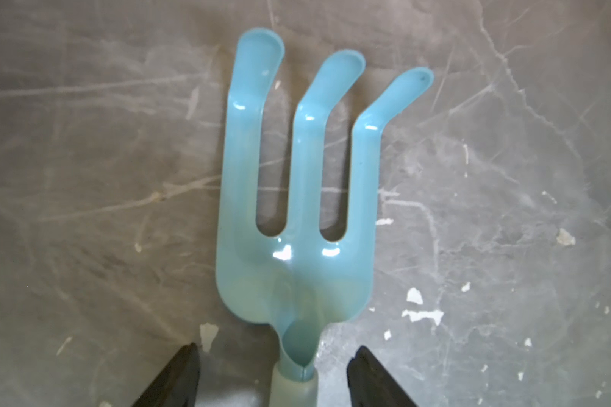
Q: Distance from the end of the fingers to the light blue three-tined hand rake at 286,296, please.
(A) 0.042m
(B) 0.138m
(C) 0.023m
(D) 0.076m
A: C
